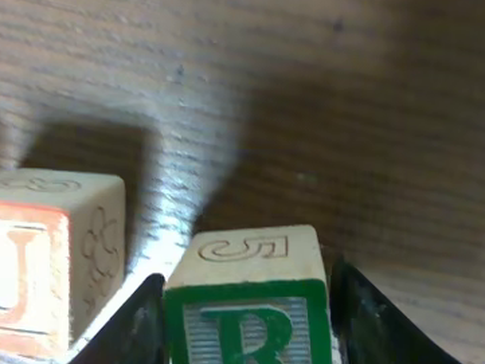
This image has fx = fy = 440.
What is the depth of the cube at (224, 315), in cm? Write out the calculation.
Physical span ≈ 2.9 cm
Edges: (165, 320), (327, 308)
Apparent span = sqrt((327 - 165)^2 + (320 - 308)^2) = 162 px
Depth = focal length * physical span / apparent span = 440 * 2.9 / 162 = 7.9 cm
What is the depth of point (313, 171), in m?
0.104
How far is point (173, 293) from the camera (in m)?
0.078
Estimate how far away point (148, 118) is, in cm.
10.6
